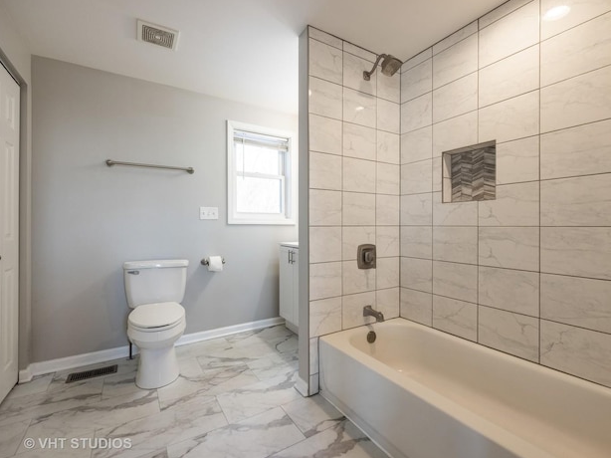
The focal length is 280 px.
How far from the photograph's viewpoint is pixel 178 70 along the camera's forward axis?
2.18 meters

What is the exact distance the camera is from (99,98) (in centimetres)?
216

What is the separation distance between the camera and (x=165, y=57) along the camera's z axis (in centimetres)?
202

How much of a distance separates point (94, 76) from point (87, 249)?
51.9 inches

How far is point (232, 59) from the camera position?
80.7 inches

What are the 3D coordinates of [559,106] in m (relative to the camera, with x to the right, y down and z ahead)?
(1.19, -0.57, 1.29)

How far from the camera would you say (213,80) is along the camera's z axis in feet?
7.63

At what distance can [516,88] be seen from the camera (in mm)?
1439

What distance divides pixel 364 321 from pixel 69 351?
7.13 ft

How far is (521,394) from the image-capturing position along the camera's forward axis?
53.6 inches

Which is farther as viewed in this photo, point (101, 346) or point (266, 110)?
point (266, 110)

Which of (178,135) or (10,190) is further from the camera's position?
(178,135)

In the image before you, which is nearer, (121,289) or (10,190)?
(10,190)

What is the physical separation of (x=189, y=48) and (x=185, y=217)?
1.29 metres

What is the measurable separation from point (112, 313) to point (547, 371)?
111 inches

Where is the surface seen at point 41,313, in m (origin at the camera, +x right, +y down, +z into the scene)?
(-1.87, 0.60, 2.01)

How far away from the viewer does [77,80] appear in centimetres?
210

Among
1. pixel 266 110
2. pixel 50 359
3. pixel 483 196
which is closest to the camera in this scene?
pixel 483 196

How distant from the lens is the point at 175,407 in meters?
1.62

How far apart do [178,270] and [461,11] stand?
255 cm

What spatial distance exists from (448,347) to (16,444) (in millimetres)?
2298

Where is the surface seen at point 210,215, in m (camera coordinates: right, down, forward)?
(-0.87, -0.12, 2.58)

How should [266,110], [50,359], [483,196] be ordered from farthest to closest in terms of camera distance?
[266,110], [50,359], [483,196]
